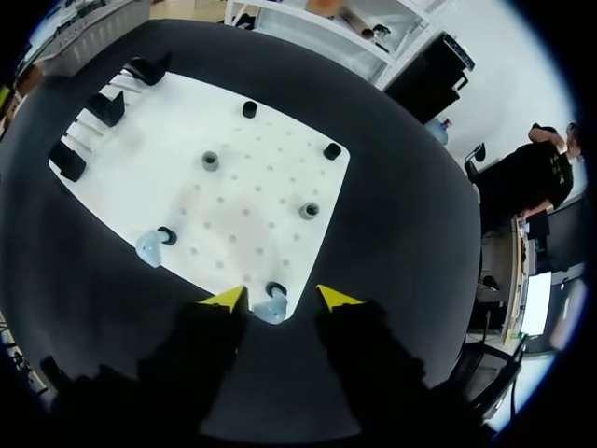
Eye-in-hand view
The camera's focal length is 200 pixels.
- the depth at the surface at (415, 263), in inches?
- 7.0 in
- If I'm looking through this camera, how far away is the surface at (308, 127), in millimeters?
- 170 mm
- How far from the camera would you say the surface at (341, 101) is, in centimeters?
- 20.2 cm
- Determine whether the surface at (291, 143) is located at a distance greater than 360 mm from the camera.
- nope
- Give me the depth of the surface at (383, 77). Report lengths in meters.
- 0.887 m
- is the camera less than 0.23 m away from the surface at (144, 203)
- yep
